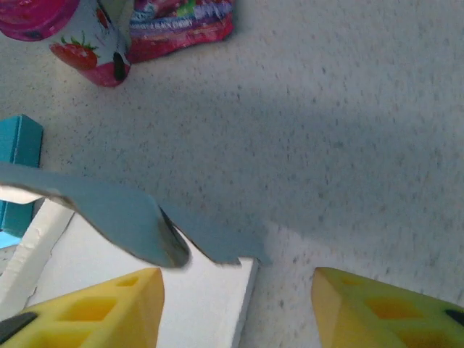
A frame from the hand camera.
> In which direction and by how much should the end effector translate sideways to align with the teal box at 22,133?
22.9 cm to the left
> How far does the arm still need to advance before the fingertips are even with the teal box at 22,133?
22.1 cm
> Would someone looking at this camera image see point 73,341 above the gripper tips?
no
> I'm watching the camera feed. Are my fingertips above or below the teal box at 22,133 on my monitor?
below
